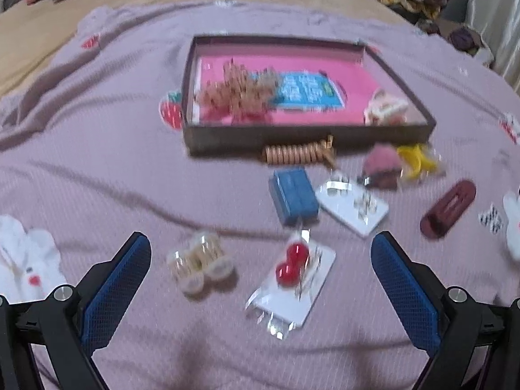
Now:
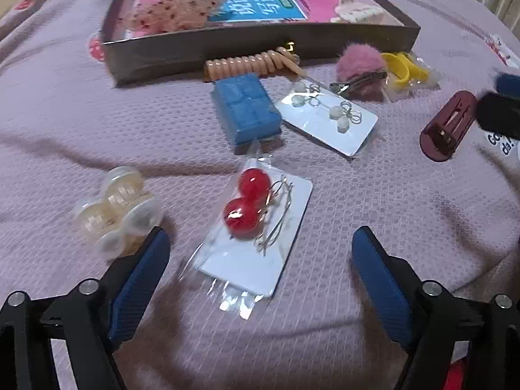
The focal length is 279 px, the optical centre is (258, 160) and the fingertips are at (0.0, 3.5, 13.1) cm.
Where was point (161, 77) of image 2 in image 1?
[226, 153]
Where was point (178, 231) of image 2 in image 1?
[240, 278]
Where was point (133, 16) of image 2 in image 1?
[204, 93]
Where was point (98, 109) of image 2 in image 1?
[179, 176]
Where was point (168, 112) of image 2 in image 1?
[235, 189]
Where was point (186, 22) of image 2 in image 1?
[250, 110]
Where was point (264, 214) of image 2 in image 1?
[302, 272]
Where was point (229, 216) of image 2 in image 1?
[279, 272]
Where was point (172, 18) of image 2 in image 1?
[238, 102]
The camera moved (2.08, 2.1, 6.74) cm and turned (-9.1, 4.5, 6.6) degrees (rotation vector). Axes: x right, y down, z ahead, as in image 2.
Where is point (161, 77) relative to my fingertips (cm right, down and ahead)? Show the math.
Match in image 1: (226, 153)
Lens distortion: too large to triangulate
Depth: about 20.2 cm
Right of the camera: about -7.6 cm
Down from the camera: about -6.5 cm
Offset = (right, down, depth) - fingertips = (-7.6, -6.5, 20.2) - (0.0, 3.5, 13.1) = (-7.6, -10.0, 7.1) cm
Between the fingers? no
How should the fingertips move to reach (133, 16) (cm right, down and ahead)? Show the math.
Match in image 1: (204, 93)
Lens distortion: too large to triangulate
Depth: about 21.0 cm
Right of the camera: about -11.4 cm
Down from the camera: about -13.1 cm
Offset = (right, down, depth) - fingertips = (-11.4, -13.1, 21.0) - (0.0, 3.5, 13.1) = (-11.4, -16.6, 7.9) cm
Between the fingers? no
